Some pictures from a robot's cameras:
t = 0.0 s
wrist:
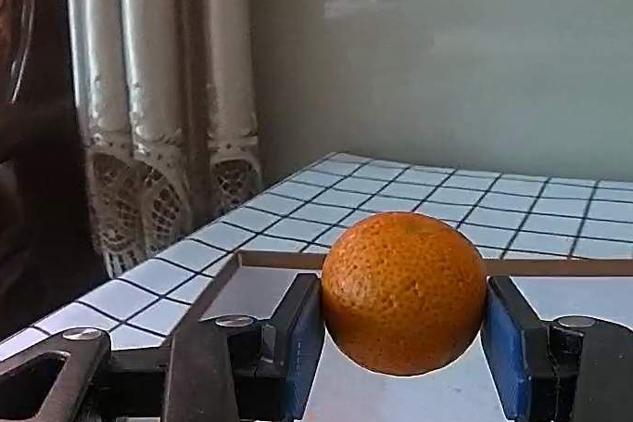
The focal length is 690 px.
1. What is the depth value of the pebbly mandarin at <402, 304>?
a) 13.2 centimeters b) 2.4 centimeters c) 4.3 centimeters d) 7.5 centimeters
a
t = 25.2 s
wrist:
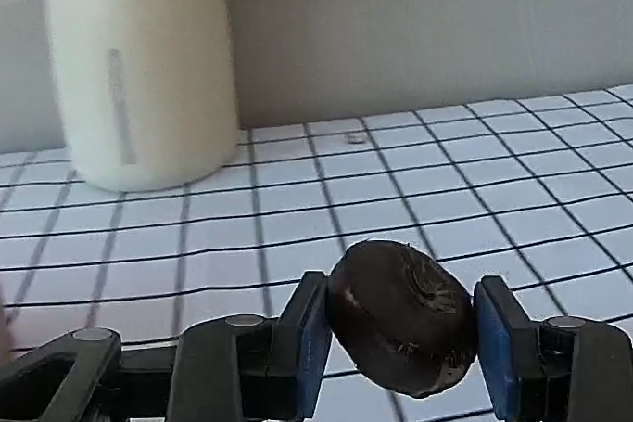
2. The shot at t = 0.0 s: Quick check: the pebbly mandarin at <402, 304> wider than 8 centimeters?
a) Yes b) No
b
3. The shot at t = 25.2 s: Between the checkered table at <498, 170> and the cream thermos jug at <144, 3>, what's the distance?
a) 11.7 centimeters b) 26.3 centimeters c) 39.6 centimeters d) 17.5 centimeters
b
